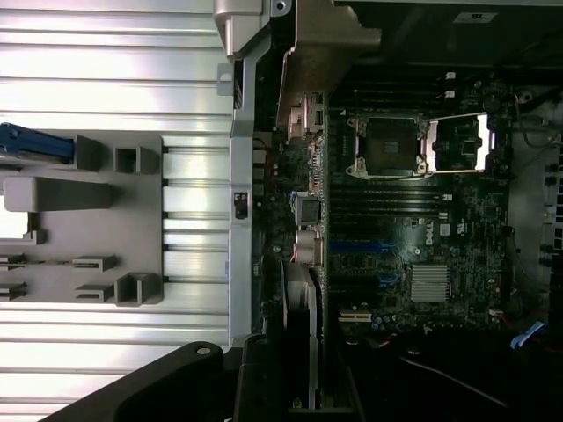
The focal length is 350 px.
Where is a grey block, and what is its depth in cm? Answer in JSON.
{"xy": [28, 193], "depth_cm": 27.5}
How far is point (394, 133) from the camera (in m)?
0.397
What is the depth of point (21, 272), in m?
0.419
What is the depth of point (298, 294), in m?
0.130
